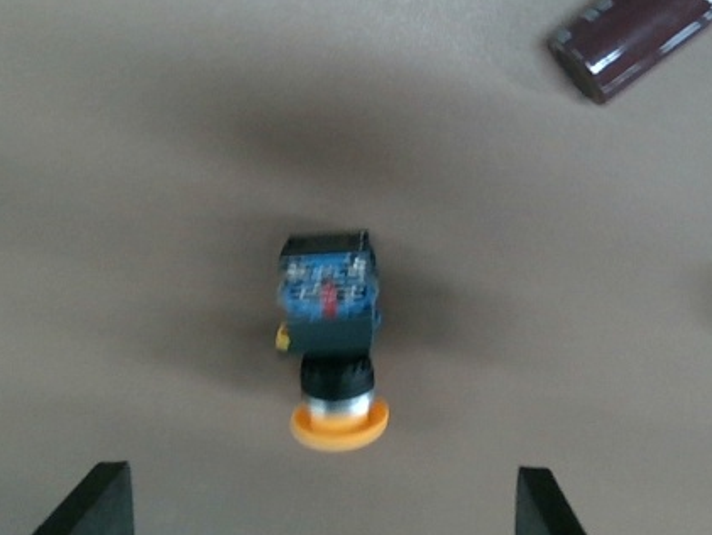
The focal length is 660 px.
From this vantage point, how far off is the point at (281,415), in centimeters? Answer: Close to 28.9 cm.
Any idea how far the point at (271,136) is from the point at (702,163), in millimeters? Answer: That's roughly 165 mm.
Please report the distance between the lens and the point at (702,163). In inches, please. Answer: Somewhere near 9.7 in.
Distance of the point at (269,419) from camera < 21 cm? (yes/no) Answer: No.
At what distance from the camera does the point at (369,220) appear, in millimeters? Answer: 257 mm from the camera.
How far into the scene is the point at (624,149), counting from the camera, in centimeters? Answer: Looks like 24.4 cm.
